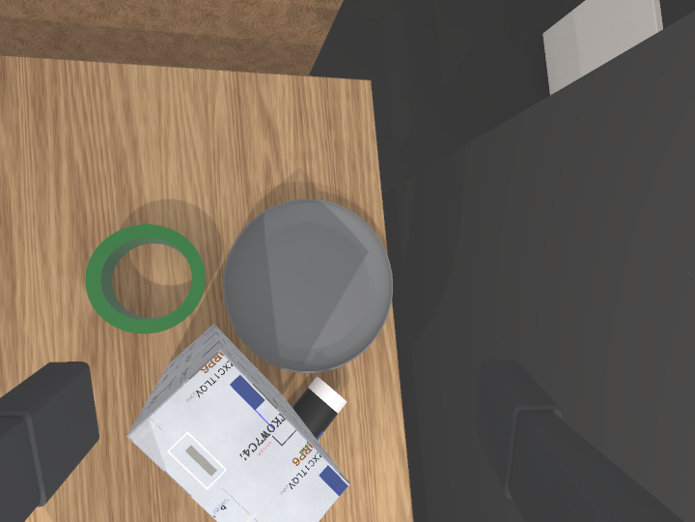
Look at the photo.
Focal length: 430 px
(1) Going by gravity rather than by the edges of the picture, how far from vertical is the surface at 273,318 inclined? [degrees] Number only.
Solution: 90
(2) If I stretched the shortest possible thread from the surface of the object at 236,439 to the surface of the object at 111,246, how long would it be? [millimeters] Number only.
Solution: 23
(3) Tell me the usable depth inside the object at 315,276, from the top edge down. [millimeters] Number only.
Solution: 15
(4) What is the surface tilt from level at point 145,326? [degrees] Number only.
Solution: 0
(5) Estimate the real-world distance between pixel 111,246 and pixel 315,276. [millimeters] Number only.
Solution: 205
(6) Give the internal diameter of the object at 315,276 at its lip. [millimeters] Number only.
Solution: 187
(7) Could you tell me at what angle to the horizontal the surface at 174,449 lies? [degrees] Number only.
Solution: 0
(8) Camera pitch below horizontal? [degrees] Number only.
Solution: 71
